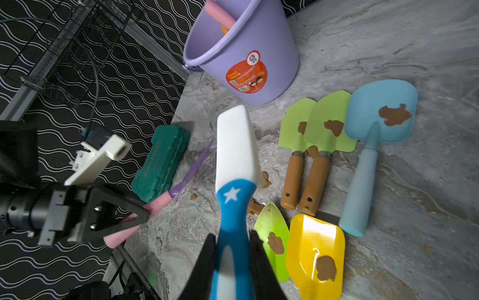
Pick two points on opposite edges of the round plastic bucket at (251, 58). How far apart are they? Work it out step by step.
Real size: about 23.4 cm
Opposite edges: (183, 52), (298, 52)
Apparent size = 298 - 183 = 115 px
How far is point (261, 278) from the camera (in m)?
0.065
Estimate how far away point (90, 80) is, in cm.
57.9
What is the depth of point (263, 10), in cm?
24.7
